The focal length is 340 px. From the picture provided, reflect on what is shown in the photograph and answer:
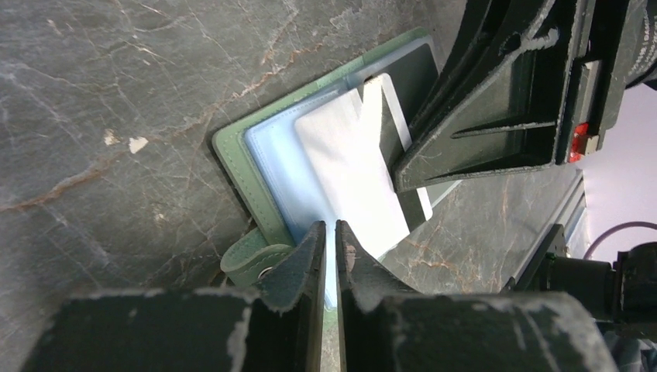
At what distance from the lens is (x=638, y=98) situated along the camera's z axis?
0.505 m

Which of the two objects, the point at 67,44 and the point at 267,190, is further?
the point at 267,190

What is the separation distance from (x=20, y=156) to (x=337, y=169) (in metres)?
0.108

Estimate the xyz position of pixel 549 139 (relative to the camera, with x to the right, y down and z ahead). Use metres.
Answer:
(0.105, -0.023, 0.162)

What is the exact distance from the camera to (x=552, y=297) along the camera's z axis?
0.034 m

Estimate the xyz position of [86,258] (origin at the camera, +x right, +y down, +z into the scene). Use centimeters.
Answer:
(-7.4, 2.1, 9.9)

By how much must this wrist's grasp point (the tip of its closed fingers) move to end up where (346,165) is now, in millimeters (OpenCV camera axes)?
(8, -29, 8)

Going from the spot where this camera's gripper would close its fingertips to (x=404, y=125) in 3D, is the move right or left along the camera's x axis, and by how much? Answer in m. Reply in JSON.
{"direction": "right", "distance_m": 0.038}

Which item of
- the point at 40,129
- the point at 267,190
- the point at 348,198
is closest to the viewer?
the point at 40,129

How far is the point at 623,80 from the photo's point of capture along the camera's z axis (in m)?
0.148

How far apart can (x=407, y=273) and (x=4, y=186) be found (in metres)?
0.192

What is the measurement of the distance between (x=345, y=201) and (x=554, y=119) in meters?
0.106

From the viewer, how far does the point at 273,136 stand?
13.7 cm

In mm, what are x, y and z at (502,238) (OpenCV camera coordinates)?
(166, 50, 328)

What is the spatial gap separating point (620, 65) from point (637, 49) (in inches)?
0.85

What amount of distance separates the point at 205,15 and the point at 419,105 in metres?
0.117

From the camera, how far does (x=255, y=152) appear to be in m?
0.131

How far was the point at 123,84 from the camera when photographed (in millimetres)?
106

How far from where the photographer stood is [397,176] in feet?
0.542

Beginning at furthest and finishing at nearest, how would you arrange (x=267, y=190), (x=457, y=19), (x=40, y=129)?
(x=457, y=19) > (x=267, y=190) > (x=40, y=129)

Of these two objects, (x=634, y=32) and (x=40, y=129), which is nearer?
(x=40, y=129)

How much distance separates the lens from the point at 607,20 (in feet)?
0.460

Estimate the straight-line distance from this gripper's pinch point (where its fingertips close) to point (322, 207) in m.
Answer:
0.010

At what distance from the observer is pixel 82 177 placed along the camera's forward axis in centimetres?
9.8

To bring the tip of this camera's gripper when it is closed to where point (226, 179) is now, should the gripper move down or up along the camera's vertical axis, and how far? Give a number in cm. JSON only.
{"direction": "up", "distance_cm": 2.2}

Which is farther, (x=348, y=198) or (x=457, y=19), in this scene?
(x=457, y=19)

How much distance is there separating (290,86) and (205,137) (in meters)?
0.047
